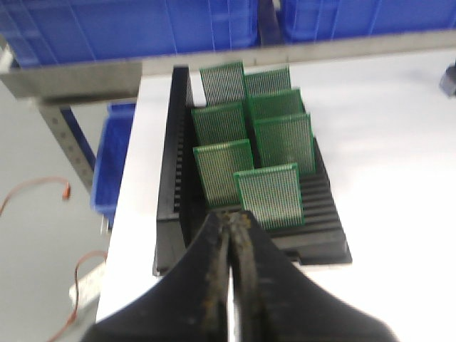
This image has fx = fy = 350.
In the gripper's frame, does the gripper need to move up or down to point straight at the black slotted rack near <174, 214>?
down
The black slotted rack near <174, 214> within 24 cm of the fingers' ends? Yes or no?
yes
